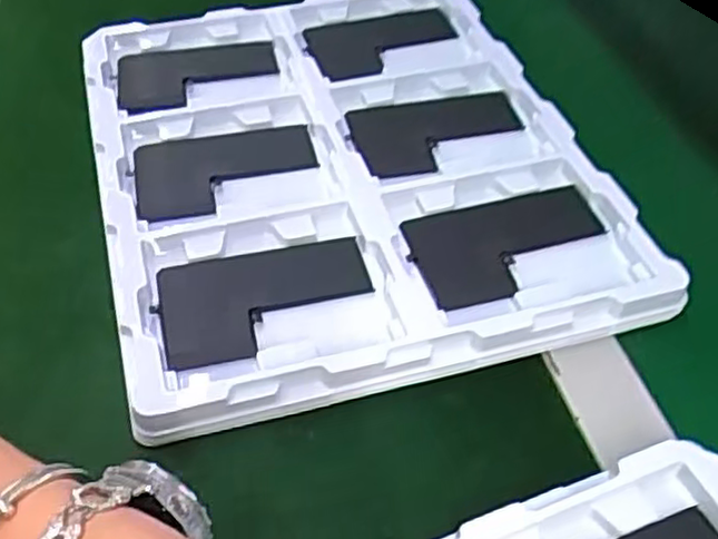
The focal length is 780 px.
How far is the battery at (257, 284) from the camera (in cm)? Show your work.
Endpoints: (159, 320), (371, 282)
Real size ≈ 10.8 cm
Apparent size = √((371 - 159)² + (320 - 282)²) = 215 px
Distance from the camera = focal length × real size / apparent size = 780 × 10.8 / 215 = 39.2 cm
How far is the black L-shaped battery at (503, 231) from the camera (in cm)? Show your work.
Endpoints: (417, 268), (604, 226)
Real size ≈ 10.2 cm
Apparent size = √((604 - 417)² + (268 - 226)²) = 192 px
Distance from the camera = focal length × real size / apparent size = 780 × 10.2 / 192 = 41.4 cm
